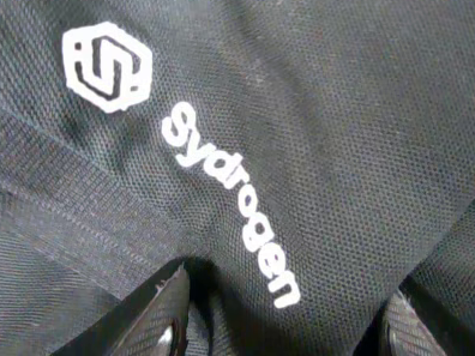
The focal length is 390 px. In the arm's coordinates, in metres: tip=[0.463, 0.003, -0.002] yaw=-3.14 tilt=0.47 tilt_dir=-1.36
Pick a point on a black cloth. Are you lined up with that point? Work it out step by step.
Black cloth: pixel (419, 64)
Where the gripper would land: (281, 278)
Gap right in the image: about 0.030 m
Gap up in the image: about 0.050 m
Image right, in the arm's axes = (cos(yaw), sin(yaw)) = (cos(-3.14), sin(-3.14)) = (-1.000, -0.002)
Image up, in the arm's axes = (-sin(yaw), cos(yaw)) = (0.002, -1.000)
Move = gap right * image right + gap up * image up = 0.030 * (-1.000, -0.002) + 0.050 * (0.002, -1.000) = (-0.030, -0.050) m
New position = tip + move = (0.463, 0.003) + (-0.030, -0.050) = (0.433, -0.047) m
Distance to move = sqrt((-0.030)^2 + (-0.050)^2) = 0.058 m
Lined up (within 0.02 m)? 0.058 >= 0.02, so no
